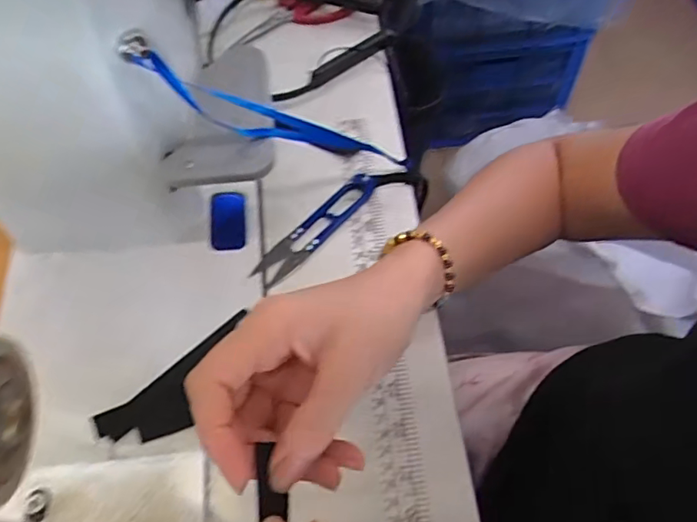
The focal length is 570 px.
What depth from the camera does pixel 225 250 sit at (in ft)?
1.43

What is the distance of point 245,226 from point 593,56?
3.498ft

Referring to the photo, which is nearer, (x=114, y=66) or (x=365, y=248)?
(x=114, y=66)

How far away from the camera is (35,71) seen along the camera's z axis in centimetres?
26.5

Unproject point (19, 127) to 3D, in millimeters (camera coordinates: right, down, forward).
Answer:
(-171, -69, 294)

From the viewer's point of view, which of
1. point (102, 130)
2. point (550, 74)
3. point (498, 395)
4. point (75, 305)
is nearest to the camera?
point (102, 130)

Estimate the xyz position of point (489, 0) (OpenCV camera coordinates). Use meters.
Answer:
(0.304, -0.563, 1.222)

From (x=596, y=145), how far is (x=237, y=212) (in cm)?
26.1

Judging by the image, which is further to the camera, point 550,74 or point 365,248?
point 550,74

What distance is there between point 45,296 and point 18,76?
19.0cm

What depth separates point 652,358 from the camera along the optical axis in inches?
19.89

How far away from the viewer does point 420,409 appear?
0.36 meters

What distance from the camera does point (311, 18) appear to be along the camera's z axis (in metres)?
0.58

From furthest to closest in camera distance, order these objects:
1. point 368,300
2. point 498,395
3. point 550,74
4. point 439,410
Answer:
point 550,74 > point 498,395 > point 439,410 > point 368,300

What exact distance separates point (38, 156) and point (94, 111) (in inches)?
1.94

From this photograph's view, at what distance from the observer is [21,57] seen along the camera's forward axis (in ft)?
0.84

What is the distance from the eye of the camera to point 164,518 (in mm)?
327

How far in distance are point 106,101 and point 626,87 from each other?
129.7cm

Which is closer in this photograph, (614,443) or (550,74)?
(614,443)

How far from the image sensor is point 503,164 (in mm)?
400

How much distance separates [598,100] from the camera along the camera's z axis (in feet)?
4.36

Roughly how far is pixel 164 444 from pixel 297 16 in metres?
0.44

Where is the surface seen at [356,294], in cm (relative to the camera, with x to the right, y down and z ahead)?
(0.4, 1.6, 26.4)
